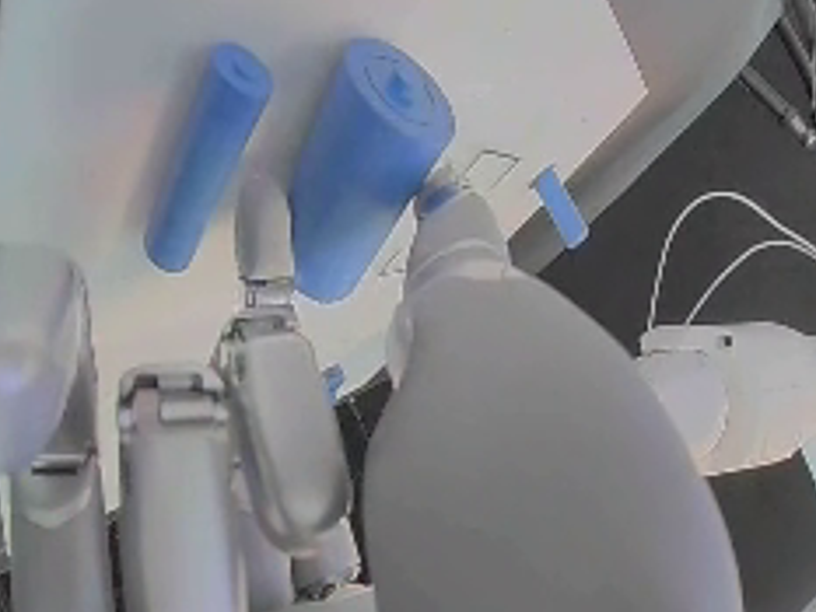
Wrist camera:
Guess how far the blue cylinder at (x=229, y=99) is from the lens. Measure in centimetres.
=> Somewhere near 9.4 cm.
